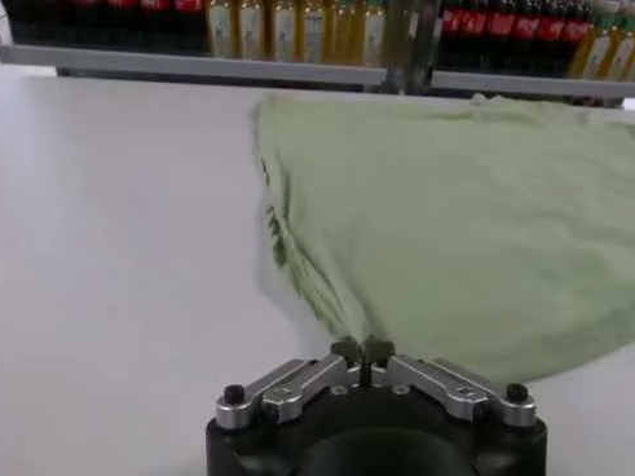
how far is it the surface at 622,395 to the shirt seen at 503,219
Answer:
6.6 inches
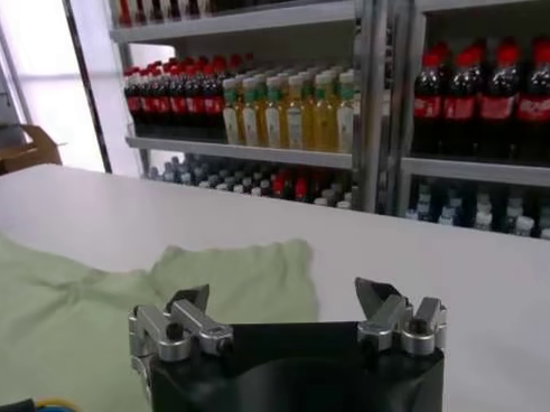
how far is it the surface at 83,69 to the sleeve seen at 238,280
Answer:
45.2 inches
